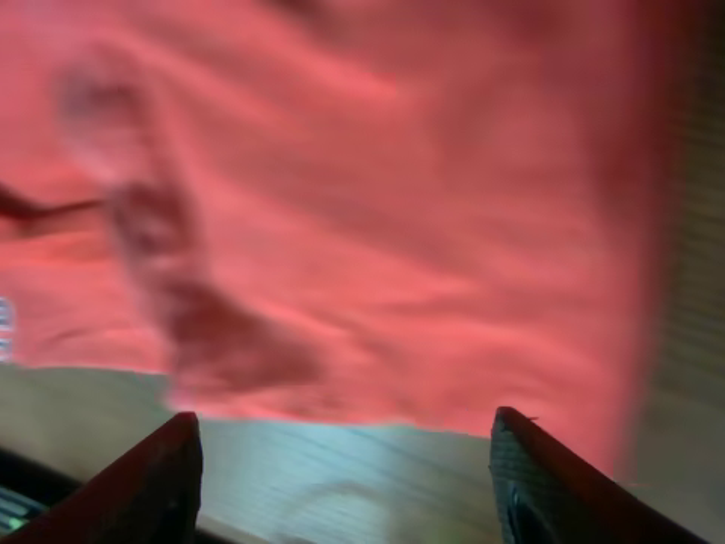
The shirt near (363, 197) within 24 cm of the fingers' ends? Yes
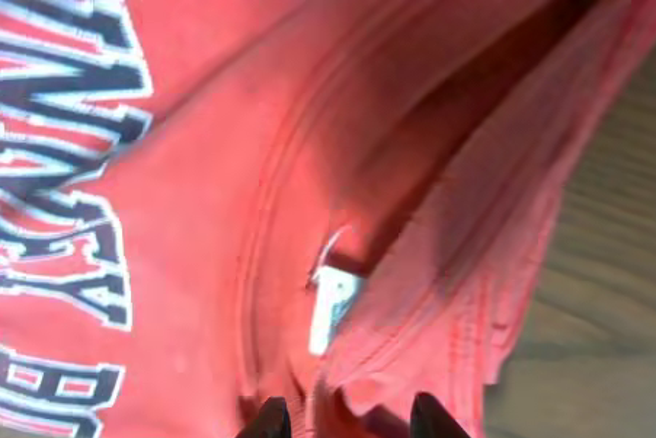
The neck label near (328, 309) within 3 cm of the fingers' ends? No
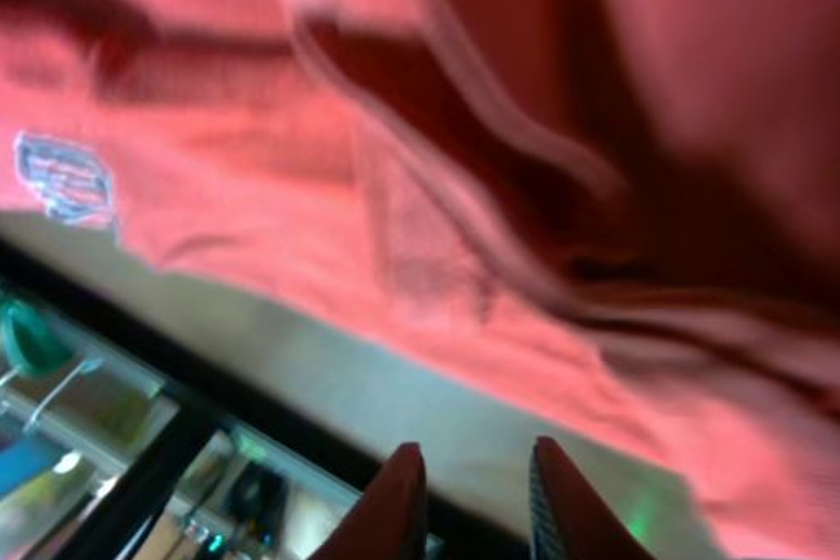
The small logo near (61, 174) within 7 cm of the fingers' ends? No
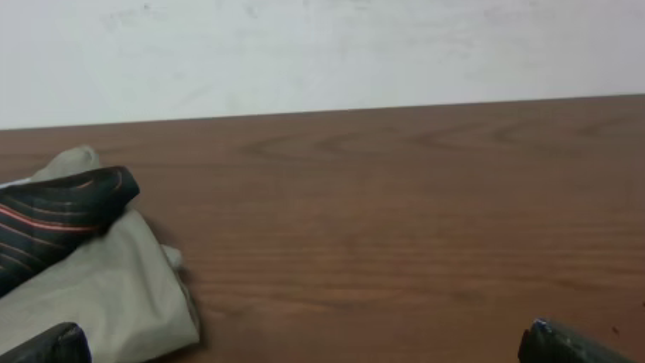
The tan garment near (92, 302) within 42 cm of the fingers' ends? Yes
